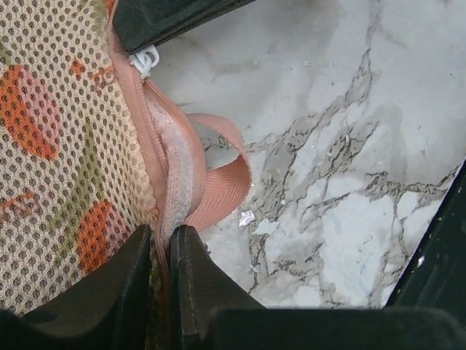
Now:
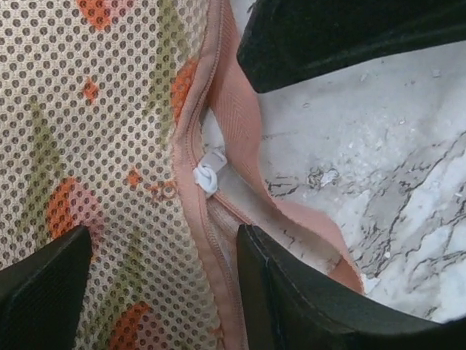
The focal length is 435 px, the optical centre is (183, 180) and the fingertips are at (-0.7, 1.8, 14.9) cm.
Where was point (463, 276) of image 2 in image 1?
[338, 217]
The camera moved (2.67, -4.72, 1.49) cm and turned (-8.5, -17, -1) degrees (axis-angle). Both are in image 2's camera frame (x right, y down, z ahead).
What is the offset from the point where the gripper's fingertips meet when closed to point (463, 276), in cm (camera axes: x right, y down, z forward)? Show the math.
Match in image 1: (338, 217)
Lens distortion: small
With the camera's turn undone = (338, 217) rotated by (8.5, 17, 1) degrees = (505, 157)
Disparity in y = 157 − 276 = -119 px
Pixels from centre = 157 − 180 = -23 px
Depth = (focal length × move down − pixels from centre × move ahead) / disparity = (435 × (-4.72) − (-23) × 1.49) / (-119) = (-2053.2 − (-34.27)) / (-119) = -2018.93 / (-119) = 17.0 cm
Right of the camera ≈ 11.1 cm
Down from the camera ≈ 3.8 cm
Offset = (right, down, depth) − fingertips = (11.1, 3.8, 17.0) − (-0.7, 1.8, 14.9) = (11.8, 2.0, 2.1) cm
Would the fingertips close on that exact spot? no
